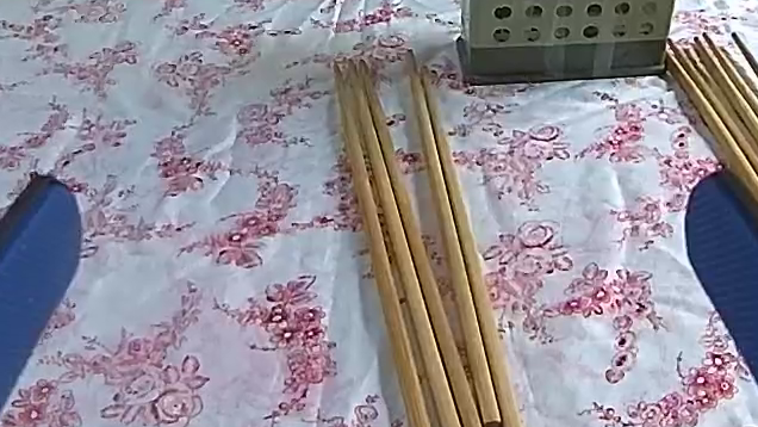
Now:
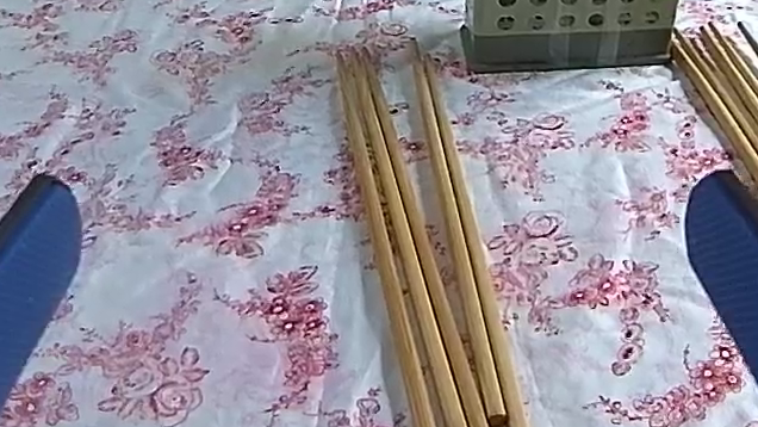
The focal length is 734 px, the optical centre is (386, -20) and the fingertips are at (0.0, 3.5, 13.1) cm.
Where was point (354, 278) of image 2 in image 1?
[352, 288]
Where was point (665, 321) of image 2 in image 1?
[658, 329]
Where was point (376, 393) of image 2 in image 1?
[373, 399]
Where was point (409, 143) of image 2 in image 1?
[406, 154]
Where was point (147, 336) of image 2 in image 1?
[148, 345]
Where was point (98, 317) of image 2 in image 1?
[100, 326]
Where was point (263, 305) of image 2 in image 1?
[263, 314]
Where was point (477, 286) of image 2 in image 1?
[473, 296]
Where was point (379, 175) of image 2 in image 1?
[376, 186]
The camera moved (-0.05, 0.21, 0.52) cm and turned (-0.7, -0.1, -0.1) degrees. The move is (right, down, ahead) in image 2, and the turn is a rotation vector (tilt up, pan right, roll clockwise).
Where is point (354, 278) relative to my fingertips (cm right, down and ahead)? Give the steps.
In image 1: (352, 288)
Lens distortion: too large to triangulate
Depth ≈ 27.2 cm
Right of the camera ≈ -1.3 cm
Down from the camera ≈ 11.7 cm
Offset = (right, down, depth) - fingertips = (-1.3, 11.7, 27.2) - (0.0, 3.5, 13.1) = (-1.3, 8.2, 14.1) cm
Would the fingertips close on that exact spot? no
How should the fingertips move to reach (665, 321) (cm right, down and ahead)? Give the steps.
In image 1: (658, 329)
Lens distortion: too large to triangulate
Depth ≈ 24.2 cm
Right of the camera ≈ 10.6 cm
Down from the camera ≈ 12.9 cm
Offset = (right, down, depth) - fingertips = (10.6, 12.9, 24.2) - (0.0, 3.5, 13.1) = (10.6, 9.4, 11.1) cm
Would the fingertips close on that exact spot? no
